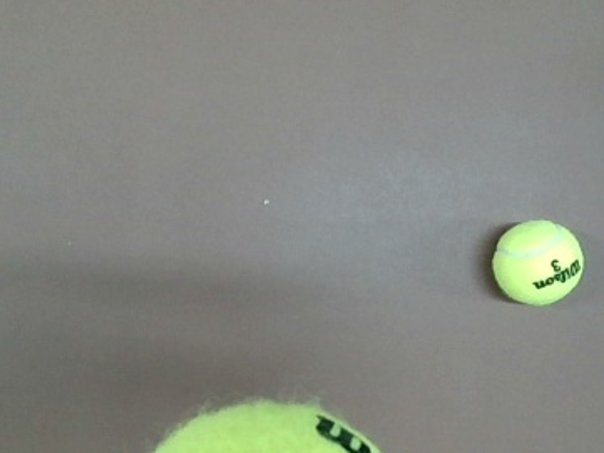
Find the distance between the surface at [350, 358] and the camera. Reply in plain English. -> The photo places the surface at [350, 358] at a depth of 0.545 m.
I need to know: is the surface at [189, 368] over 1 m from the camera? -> nope
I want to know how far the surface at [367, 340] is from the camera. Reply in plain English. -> Relative to the camera, the surface at [367, 340] sits at a depth of 0.545 m.
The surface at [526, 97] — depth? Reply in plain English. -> The surface at [526, 97] sits 0.552 m from the camera.
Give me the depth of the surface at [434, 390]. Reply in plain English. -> The z-distance from the camera to the surface at [434, 390] is 0.543 m.
